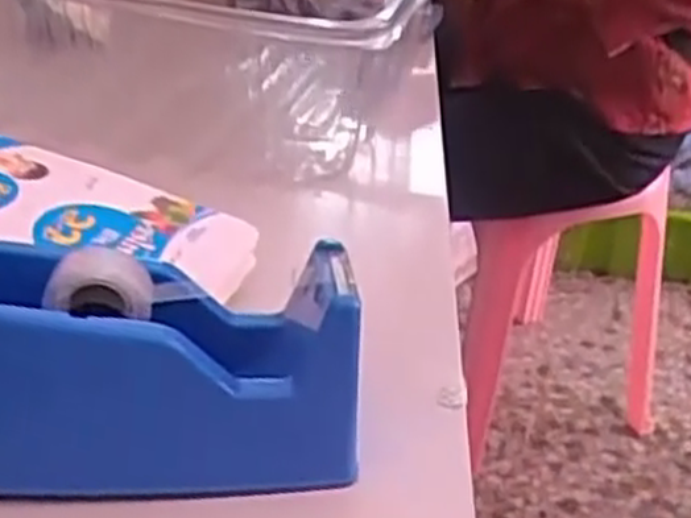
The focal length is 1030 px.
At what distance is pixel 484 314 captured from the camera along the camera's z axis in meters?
1.447

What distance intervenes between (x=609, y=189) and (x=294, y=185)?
65.1cm

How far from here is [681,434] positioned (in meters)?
1.562

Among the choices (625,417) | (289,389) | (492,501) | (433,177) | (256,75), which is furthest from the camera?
(625,417)

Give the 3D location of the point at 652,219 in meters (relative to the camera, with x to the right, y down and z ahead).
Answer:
(0.404, -0.052, 1.382)

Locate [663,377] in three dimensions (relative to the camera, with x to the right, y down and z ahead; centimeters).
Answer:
(51.0, 19.1, 168.0)

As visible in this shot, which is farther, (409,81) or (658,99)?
(658,99)

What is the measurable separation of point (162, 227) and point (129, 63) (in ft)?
1.734

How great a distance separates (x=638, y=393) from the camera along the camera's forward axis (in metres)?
1.615

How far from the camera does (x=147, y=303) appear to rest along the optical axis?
44.3 cm

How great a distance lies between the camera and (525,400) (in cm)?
160.7

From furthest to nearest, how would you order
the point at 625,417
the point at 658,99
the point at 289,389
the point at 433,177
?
the point at 625,417 > the point at 658,99 > the point at 433,177 > the point at 289,389

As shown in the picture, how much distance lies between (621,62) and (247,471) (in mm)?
771

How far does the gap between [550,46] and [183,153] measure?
435mm

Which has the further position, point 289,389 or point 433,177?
point 433,177

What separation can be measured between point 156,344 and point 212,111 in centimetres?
75.1

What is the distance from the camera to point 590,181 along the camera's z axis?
1248 millimetres

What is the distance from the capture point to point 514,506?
1406mm

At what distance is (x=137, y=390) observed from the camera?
1.412 feet

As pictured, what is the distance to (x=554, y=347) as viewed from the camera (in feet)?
5.815

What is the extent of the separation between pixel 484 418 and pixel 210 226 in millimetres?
1004

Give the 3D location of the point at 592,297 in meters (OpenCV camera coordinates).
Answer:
(0.447, 0.069, 1.891)

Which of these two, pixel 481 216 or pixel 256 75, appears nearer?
pixel 256 75
